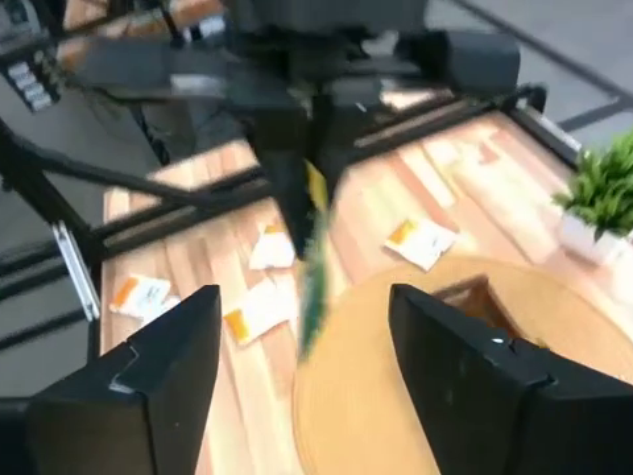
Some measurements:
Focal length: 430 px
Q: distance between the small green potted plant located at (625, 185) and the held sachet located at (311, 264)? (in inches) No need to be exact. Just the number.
16
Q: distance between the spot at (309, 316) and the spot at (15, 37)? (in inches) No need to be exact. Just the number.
70
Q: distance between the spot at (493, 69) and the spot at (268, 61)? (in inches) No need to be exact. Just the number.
4
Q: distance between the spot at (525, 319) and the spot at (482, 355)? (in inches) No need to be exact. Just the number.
19
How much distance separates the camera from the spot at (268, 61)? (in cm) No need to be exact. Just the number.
18
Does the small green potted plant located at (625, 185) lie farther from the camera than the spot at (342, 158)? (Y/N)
Y.
